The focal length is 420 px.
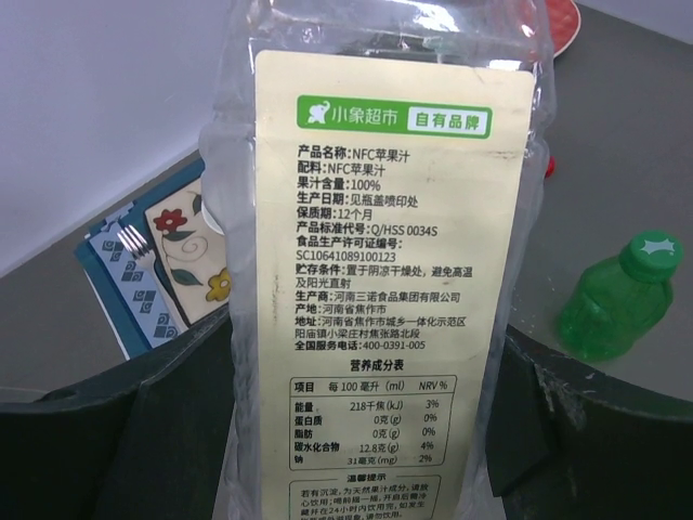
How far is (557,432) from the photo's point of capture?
0.08 meters

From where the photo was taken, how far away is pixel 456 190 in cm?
8.1

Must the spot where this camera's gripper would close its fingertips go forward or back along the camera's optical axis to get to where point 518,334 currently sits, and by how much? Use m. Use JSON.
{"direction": "back", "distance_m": 0.037}

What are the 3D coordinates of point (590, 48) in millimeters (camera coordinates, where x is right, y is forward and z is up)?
(337, 590, 300)

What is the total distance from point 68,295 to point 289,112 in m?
0.60

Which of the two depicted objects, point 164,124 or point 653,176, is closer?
point 653,176

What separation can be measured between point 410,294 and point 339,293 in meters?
0.01

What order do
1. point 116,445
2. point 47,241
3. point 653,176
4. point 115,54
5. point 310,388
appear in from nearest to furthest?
point 116,445 → point 310,388 → point 653,176 → point 115,54 → point 47,241

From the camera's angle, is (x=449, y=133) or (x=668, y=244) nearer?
(x=449, y=133)

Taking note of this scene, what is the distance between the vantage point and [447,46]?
75mm

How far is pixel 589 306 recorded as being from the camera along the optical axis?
0.32m

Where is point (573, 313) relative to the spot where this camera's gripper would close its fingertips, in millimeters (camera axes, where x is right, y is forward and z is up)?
(183, 201, -25)

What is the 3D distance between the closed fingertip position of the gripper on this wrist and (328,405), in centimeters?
5.7

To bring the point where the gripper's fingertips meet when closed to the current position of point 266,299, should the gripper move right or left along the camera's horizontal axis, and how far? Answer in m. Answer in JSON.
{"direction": "left", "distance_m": 0.018}

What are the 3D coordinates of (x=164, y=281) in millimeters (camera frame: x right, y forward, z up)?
(-231, 518, -25)

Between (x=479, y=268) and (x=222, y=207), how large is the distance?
0.05 meters

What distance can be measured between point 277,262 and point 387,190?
26 mm

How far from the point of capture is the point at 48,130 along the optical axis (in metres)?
0.55

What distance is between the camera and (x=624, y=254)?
0.913ft

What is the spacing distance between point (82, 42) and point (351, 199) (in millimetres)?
597

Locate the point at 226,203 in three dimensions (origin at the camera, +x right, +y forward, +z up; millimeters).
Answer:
(-24, 81, 11)

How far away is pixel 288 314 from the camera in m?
0.09

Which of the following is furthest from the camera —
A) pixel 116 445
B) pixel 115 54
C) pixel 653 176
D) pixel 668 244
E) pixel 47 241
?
pixel 47 241

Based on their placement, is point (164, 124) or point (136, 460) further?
point (164, 124)

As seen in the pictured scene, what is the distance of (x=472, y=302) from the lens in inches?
3.51

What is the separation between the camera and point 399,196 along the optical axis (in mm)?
81
